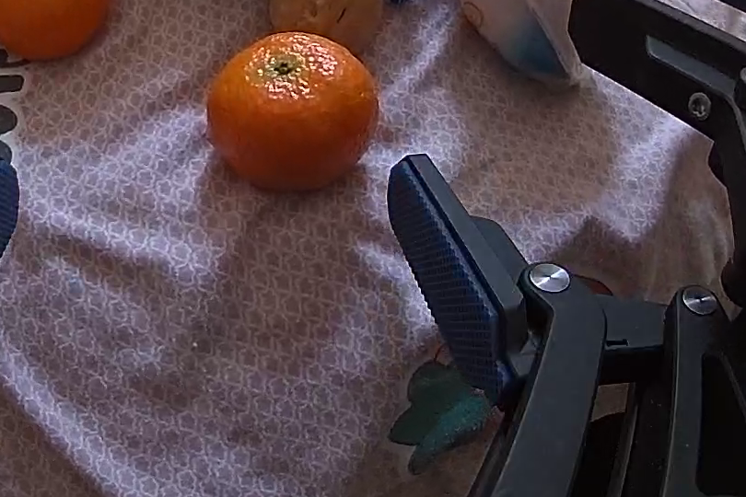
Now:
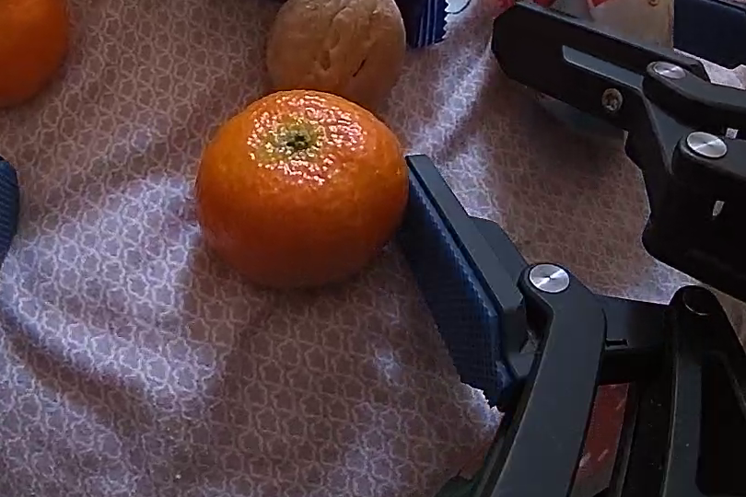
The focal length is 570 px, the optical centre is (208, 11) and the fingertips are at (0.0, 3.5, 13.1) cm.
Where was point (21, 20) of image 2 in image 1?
out of view
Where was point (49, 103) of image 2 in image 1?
[94, 52]
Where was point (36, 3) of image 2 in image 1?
out of view
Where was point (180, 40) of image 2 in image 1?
[201, 1]
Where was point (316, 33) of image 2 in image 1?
out of view
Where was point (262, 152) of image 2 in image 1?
[255, 75]
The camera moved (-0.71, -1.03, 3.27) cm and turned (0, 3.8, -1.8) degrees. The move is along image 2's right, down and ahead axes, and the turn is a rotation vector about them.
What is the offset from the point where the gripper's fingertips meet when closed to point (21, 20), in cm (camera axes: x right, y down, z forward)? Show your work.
Match in image 1: out of view, so can't triangulate
Depth by eye ≈ 11.5 cm
Right of the camera = (x − centre x) × depth / focal length = (21 − 208) × 11.5 / 570 = -3.8 cm
Down from the camera = (y − centre y) × depth / focal length = (20 − 11) × 11.5 / 570 = 0.2 cm
Offset = (right, down, depth) − fingertips = (-3.8, 0.2, 11.5) − (0.0, 3.5, 13.1) = (-3.8, -3.3, -1.6) cm
Between the fingers? no
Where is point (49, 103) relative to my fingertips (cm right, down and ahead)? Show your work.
Match in image 1: (94, 52)
Lens distortion: small
With the camera's turn undone = (94, 52) rotated by (0, -3.8, 1.8) degrees = (53, 48)
Disparity in y = 48 − 103 = -55 px
Pixels from centre = 48 − 11 = 37 px
Depth = (focal length × move down − pixels from centre × move ahead) / disparity = (570 × (-1.03) − 37 × 3.27) / (-55) = (-587.1 − 120.99) / (-55) = -708.09 / (-55) = 12.9 cm
Right of the camera ≈ -3.7 cm
Down from the camera ≈ 2.2 cm
Offset = (right, down, depth) − fingertips = (-3.7, 2.2, 12.9) − (0.0, 3.5, 13.1) = (-3.7, -1.3, -0.2) cm
Between the fingers? maybe
